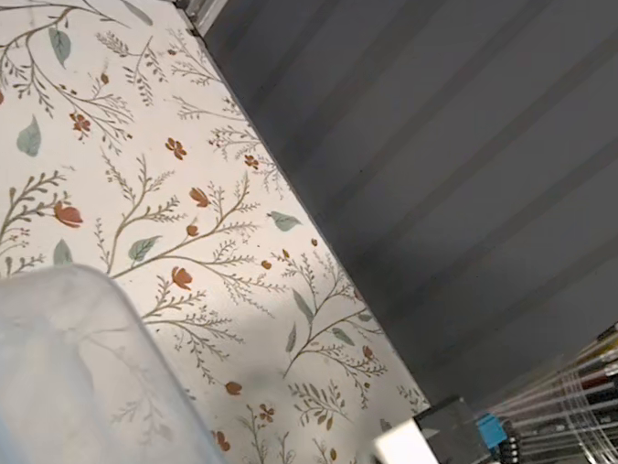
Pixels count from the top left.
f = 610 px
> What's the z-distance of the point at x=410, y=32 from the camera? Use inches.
20.9in
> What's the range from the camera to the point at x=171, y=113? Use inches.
19.0in
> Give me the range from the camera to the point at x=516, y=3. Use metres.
0.482m
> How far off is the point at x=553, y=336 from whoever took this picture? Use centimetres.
49.6cm
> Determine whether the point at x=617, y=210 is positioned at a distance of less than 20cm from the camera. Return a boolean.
false
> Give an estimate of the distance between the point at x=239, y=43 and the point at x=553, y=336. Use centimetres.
38.7cm
